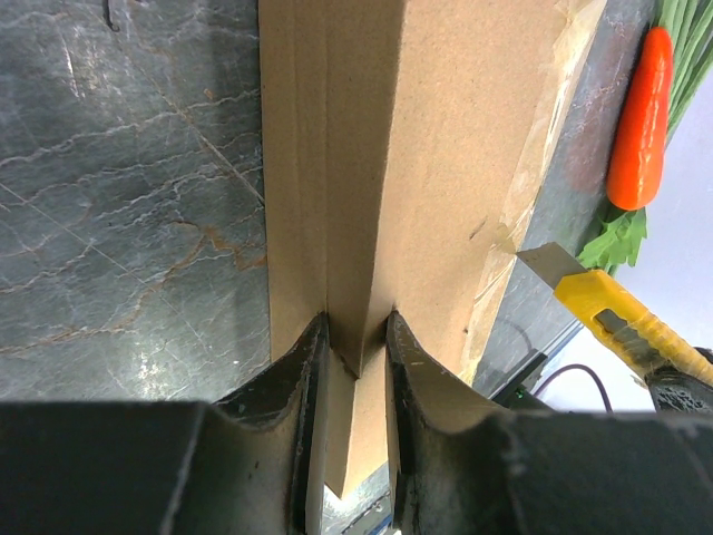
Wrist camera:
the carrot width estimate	1.4 in
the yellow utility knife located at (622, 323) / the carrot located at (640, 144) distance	10.8 in
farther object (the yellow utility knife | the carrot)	the carrot
